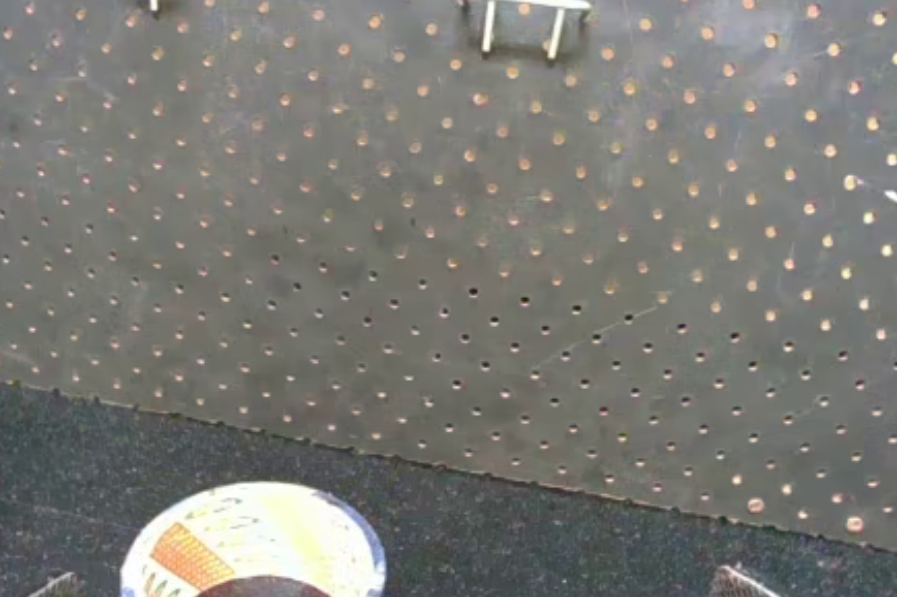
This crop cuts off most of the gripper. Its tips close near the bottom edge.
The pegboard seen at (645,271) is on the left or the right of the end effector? right
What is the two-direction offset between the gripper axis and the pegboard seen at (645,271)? right: 11.3 centimeters / down: 3.6 centimeters
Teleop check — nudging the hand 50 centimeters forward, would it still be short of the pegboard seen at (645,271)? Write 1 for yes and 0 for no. 0
